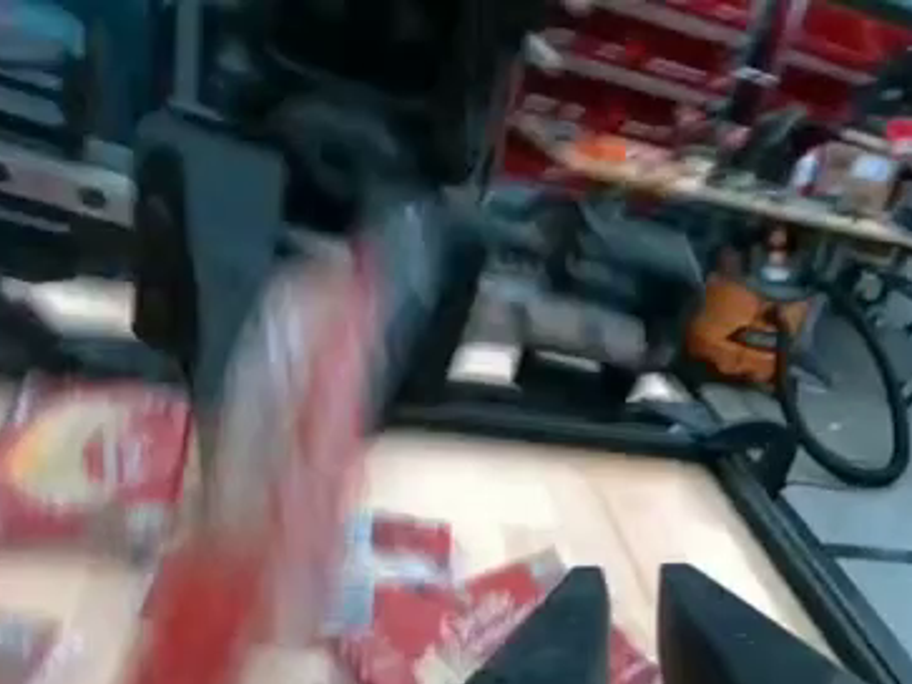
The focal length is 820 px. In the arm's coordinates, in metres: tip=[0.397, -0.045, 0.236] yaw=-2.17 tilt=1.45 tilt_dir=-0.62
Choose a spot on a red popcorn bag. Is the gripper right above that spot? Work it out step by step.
Red popcorn bag: at (79, 479)
Going straight down, the gripper lands: below the image
Gap right in the image ≈ -0.232 m
Gap up in the image ≈ 0.306 m
Image right, in the arm's axes = (cos(yaw), sin(yaw)) = (cos(-2.17), sin(-2.17)) = (-0.564, -0.826)
Image up, in the arm's axes = (-sin(yaw), cos(yaw)) = (0.826, -0.564)
Move = gap right × image right + gap up × image up = -0.232 × (-0.564, -0.826) + 0.306 × (0.826, -0.564) = (0.384, 0.019) m
Target = tip + move = (0.397, -0.045) + (0.384, 0.019) = (0.781, -0.026) m
Distance to move = √(0.384² + 0.019²) = 0.384 m
Lined up (within 0.02 m)? 0.384 ≥ 0.02, so no
